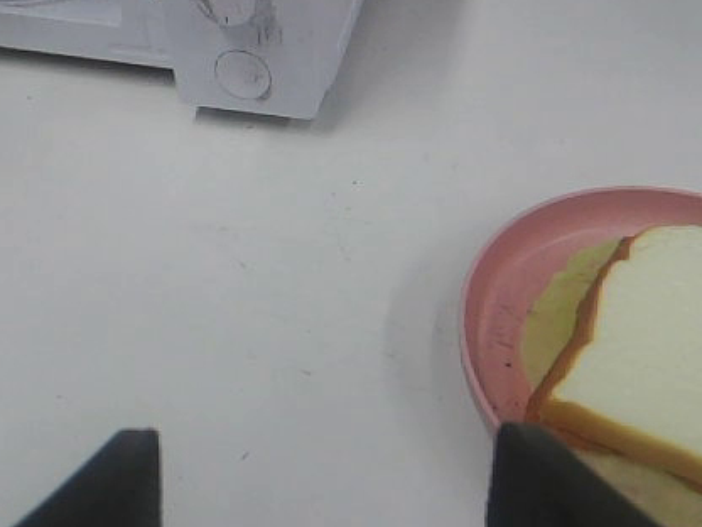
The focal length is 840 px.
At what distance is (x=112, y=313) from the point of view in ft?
1.486

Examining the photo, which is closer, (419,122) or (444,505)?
(444,505)

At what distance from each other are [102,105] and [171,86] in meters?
0.049

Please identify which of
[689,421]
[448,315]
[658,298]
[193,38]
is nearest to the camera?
[689,421]

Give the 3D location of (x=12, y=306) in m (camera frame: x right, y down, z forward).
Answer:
(-0.185, 0.023, 0.456)

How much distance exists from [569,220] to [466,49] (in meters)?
0.203

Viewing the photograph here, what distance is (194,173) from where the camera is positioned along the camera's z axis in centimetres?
52.9

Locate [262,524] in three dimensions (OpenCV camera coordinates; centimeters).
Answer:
(-3.9, 11.6, 37.4)

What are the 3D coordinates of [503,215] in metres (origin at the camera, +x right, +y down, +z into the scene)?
(0.091, -0.029, 0.505)

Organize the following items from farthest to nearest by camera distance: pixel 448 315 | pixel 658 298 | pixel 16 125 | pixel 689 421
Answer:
pixel 16 125, pixel 448 315, pixel 658 298, pixel 689 421

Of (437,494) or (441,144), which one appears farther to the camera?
(441,144)

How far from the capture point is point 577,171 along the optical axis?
53.2 centimetres

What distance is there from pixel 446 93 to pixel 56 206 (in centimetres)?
26.9

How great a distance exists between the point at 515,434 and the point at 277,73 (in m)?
0.430

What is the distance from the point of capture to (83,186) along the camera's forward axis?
51.9 centimetres

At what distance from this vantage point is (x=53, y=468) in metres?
0.391

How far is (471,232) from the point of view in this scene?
0.496 m

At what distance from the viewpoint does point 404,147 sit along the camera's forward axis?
546 millimetres

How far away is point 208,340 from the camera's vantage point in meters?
0.442

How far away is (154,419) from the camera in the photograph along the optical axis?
16.11 inches

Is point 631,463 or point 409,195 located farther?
point 409,195

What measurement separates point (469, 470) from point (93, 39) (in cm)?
34.9

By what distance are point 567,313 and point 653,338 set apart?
52mm
